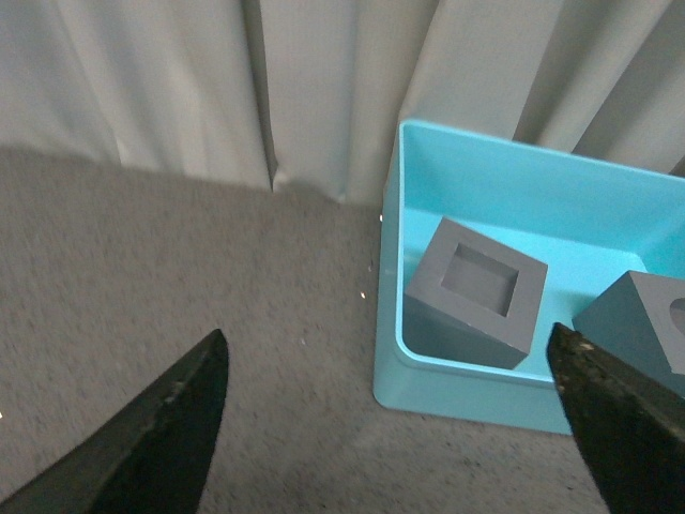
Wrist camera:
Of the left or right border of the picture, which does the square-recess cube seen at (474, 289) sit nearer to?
right
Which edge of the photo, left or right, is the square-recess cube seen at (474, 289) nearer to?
right
